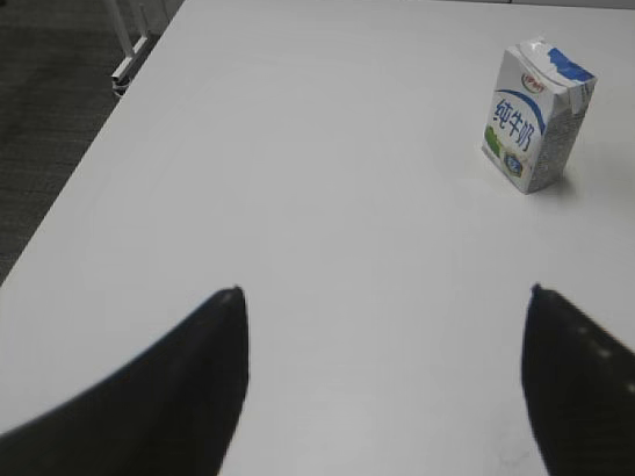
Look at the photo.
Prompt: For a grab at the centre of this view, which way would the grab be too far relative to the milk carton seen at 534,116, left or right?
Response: left

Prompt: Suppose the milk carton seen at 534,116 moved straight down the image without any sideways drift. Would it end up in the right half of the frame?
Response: yes

